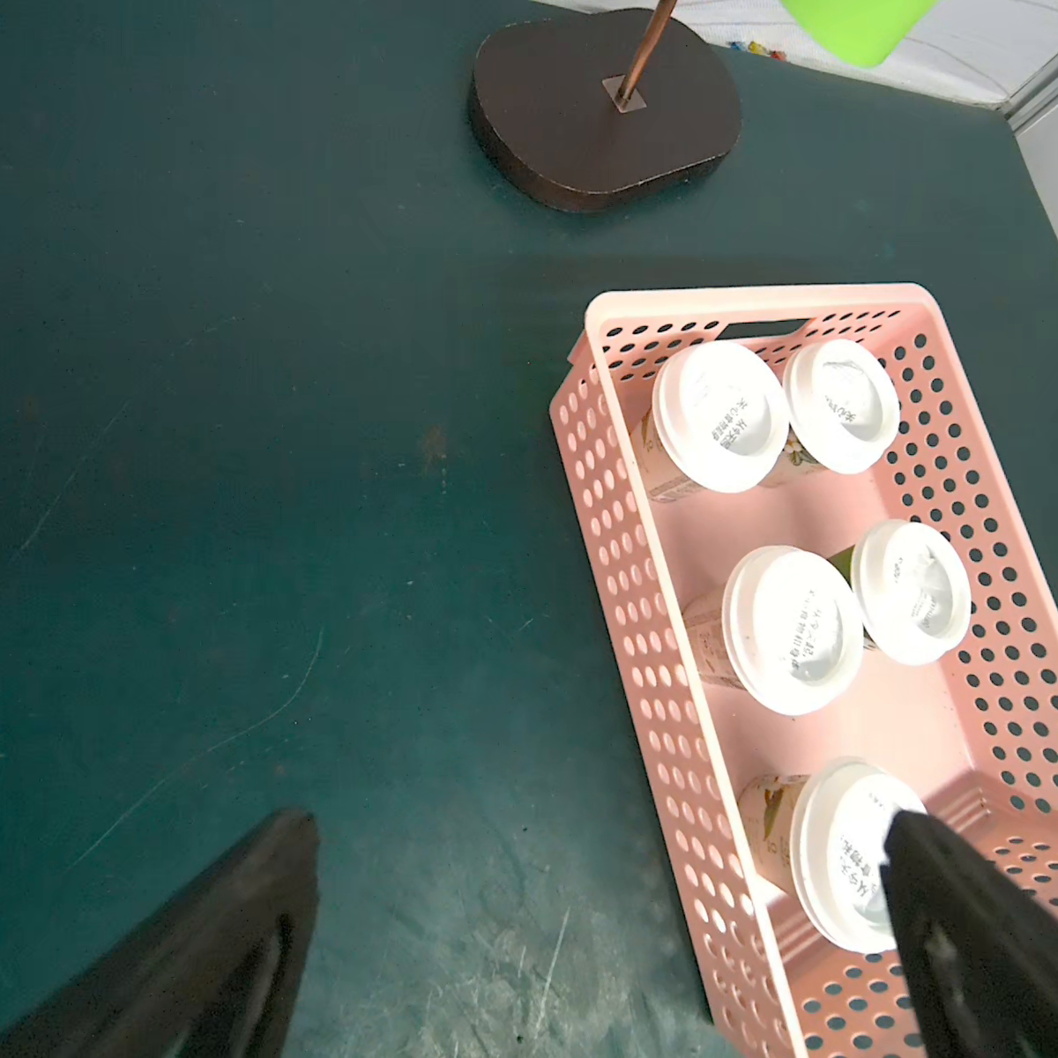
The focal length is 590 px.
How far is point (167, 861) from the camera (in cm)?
22.1
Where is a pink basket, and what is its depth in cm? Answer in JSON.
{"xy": [979, 725], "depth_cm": 38.5}
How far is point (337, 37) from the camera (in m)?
0.339
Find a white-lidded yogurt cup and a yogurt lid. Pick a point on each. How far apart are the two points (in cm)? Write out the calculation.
White-lidded yogurt cup: pixel (774, 633), depth ≈ 27.1 cm
Yogurt lid: pixel (721, 409), depth ≈ 28.6 cm
Difference across the image ≈ 10.1 cm
Depth difference = 28.6 − 27.1 = 1.5 cm
Distance = √(difference across the image² + depth difference²) = √(10.1² + 1.5²) = 10.2 cm
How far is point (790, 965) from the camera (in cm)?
30.6
